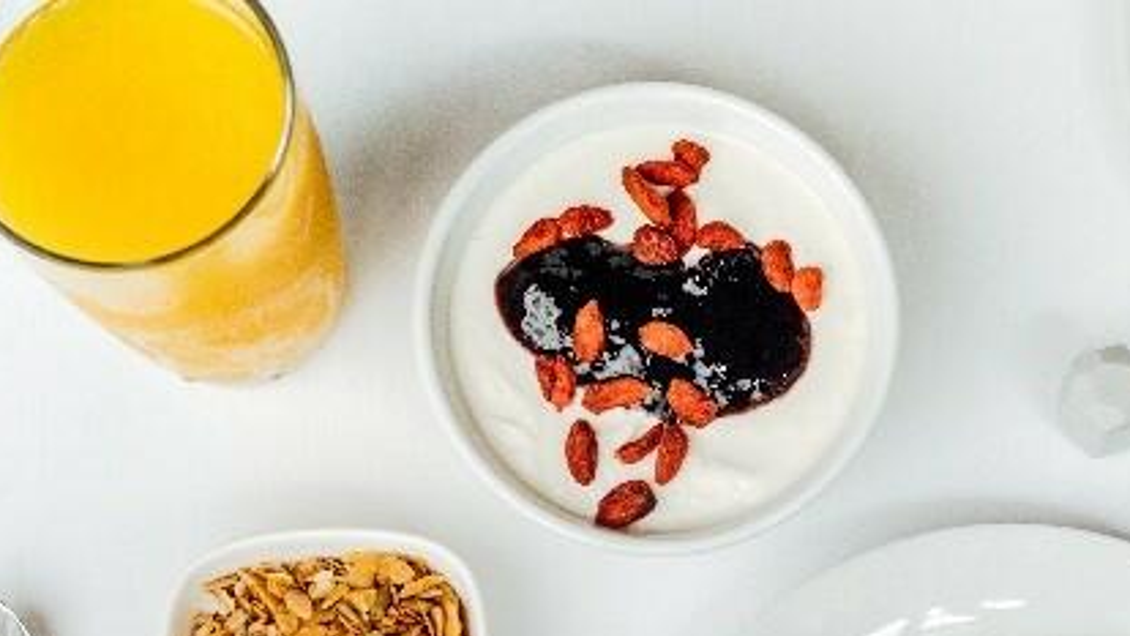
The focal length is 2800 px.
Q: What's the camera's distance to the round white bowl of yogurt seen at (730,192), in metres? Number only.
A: 0.788
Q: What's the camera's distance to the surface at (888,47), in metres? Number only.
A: 0.814
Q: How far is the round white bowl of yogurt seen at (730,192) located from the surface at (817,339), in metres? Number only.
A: 0.049
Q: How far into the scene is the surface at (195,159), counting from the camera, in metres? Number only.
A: 0.745
